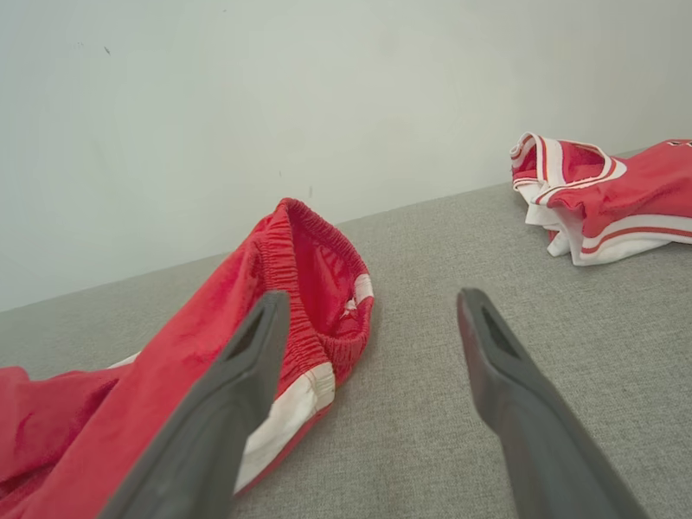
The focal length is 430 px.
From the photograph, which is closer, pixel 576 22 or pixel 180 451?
pixel 180 451

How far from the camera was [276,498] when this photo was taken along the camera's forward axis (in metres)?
0.19

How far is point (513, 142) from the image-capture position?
2.009 ft

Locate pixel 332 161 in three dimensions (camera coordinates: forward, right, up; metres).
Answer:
(0.648, -0.019, 0.144)

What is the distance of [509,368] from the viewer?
0.08m

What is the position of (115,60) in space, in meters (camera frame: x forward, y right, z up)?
(0.620, -0.308, 0.266)

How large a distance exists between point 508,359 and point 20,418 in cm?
24.1

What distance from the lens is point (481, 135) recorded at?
2.014 ft

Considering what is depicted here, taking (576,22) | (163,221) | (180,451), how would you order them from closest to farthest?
(180,451), (576,22), (163,221)

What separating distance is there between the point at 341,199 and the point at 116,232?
1.195 ft

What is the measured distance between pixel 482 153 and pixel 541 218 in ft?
1.11

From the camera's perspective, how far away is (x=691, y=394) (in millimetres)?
175

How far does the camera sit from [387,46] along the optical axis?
58.0 centimetres

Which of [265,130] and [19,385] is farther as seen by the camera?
[265,130]

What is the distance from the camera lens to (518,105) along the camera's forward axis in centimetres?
59.3

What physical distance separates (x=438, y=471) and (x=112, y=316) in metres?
0.32

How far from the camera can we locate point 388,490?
7.13 inches

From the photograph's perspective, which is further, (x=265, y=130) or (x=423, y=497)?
(x=265, y=130)

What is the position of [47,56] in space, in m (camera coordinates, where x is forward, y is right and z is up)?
(0.624, -0.401, 0.272)

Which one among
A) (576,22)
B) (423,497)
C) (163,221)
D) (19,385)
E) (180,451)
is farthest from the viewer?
(163,221)

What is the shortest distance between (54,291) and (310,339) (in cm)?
72.0

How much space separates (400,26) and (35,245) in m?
0.66

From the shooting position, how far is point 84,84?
635 mm
